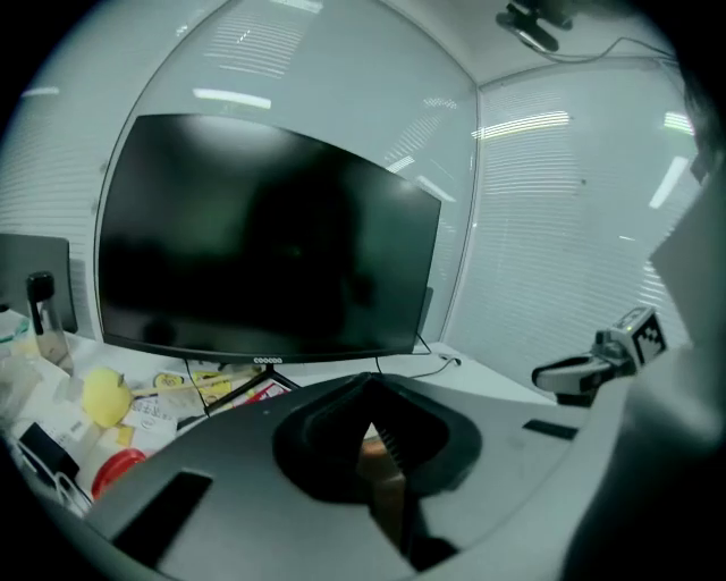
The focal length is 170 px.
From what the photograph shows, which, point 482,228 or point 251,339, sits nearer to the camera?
point 251,339

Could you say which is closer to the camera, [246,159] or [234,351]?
[246,159]

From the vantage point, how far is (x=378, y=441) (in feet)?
0.797

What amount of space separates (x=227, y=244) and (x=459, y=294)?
86.6cm

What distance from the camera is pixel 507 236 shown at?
589 millimetres

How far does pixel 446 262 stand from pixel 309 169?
657 millimetres

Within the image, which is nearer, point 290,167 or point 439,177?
point 290,167

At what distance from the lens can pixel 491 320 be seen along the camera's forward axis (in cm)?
62.8

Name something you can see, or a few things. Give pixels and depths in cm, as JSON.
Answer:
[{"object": "large dark monitor", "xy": [261, 240], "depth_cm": 21.3}]

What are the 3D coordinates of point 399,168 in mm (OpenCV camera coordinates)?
(113, -398, 489)

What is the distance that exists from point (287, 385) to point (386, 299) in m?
0.273

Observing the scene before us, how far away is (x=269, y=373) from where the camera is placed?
1.043ft

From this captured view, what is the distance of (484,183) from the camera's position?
0.664m

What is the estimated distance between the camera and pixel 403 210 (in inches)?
12.25

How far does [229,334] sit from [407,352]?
36.1 cm

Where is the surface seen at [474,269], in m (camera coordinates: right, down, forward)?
(0.508, -0.094, 0.716)

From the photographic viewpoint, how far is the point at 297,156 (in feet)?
0.685

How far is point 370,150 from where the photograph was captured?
0.427 m
